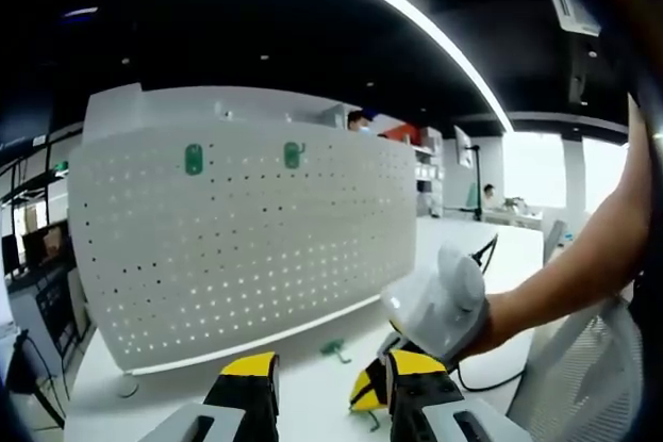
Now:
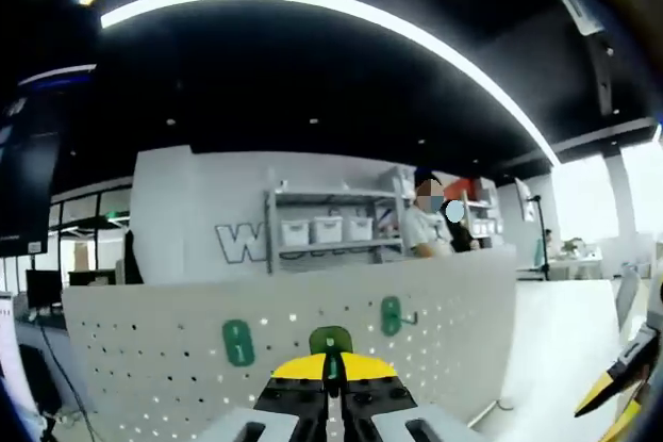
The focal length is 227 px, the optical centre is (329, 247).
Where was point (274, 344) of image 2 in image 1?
[216, 160]
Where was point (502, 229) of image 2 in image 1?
[443, 176]
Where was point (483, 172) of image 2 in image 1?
[431, 121]
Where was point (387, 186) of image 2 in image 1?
[329, 122]
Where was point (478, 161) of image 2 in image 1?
[425, 110]
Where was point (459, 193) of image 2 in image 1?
[401, 136]
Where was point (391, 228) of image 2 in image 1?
hidden
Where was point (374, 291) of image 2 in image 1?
[280, 136]
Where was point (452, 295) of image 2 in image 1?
[343, 156]
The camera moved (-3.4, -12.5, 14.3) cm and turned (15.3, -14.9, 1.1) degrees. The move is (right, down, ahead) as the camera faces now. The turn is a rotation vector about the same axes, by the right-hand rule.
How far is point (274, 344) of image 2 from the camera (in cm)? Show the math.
Same point in image 1: (216, 160)
Lens distortion: too large to triangulate
Depth: about 18.4 cm
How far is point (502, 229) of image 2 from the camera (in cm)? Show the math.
Same point in image 1: (443, 176)
Lens distortion: too large to triangulate
Depth: about 380.6 cm
